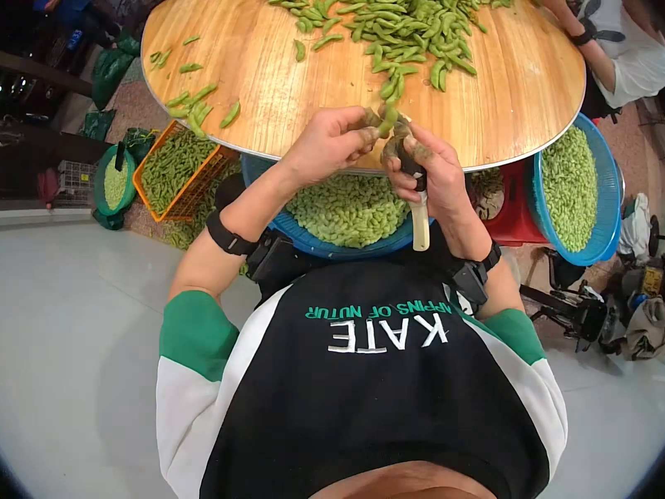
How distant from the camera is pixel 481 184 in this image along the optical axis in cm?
99.9

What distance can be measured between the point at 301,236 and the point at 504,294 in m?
0.38

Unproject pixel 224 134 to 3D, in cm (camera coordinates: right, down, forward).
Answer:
(-16.3, -17.3, 33.4)

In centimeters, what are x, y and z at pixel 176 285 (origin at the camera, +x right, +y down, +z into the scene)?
(-20.2, 4.9, 28.5)

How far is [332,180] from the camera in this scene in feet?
1.76

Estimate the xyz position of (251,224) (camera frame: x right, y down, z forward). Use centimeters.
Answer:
(-9.0, -2.7, 27.5)

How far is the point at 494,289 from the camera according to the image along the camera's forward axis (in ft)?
1.05

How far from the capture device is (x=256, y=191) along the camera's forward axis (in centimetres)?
26.2

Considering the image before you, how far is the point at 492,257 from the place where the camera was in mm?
290

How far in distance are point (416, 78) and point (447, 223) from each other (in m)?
0.22

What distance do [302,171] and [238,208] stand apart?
0.08 metres

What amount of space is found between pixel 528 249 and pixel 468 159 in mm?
1064

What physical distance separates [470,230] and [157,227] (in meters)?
1.42

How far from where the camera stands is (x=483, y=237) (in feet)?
0.94

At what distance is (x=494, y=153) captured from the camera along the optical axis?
0.998 feet

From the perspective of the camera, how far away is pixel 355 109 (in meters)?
0.25

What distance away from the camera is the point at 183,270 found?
28.0cm
